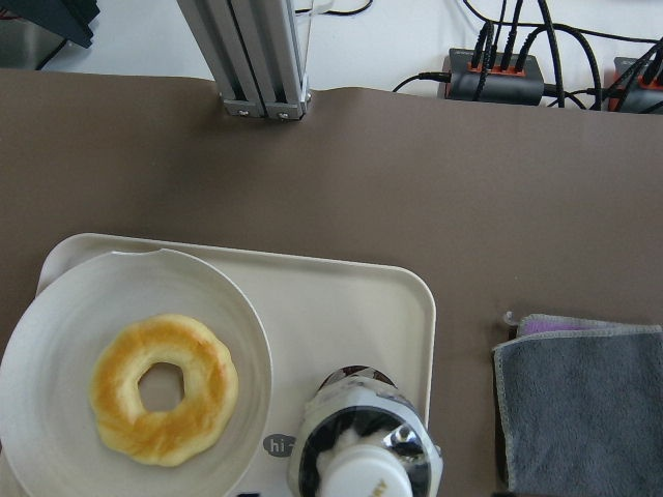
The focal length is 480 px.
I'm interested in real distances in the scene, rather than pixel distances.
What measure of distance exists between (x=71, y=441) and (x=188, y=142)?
24.8cm

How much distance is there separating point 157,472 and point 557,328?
0.311 metres

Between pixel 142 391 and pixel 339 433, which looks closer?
pixel 339 433

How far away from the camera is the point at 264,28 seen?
11.56 inches

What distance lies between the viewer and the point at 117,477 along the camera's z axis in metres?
0.347

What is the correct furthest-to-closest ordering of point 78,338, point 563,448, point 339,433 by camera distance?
point 78,338
point 563,448
point 339,433

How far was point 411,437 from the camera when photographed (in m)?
0.205

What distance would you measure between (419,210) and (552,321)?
5.13 inches

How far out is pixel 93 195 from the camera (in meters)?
0.395

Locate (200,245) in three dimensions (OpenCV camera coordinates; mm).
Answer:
(-104, -1, 377)

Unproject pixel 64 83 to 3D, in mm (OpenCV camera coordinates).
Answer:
(-233, -143, 416)

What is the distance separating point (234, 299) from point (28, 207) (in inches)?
7.71

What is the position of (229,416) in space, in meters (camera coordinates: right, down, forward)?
(-0.073, 0.120, 0.339)

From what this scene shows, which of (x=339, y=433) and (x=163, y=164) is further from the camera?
(x=163, y=164)

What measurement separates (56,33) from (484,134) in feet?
1.438

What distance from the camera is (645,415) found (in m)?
0.344

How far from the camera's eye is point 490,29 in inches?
17.73

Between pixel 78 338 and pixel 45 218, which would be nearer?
pixel 78 338

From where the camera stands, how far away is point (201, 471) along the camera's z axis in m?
0.344

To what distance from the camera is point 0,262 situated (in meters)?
0.386

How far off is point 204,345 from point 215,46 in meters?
0.203

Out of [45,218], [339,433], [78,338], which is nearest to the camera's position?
[339,433]

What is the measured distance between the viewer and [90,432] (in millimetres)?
354
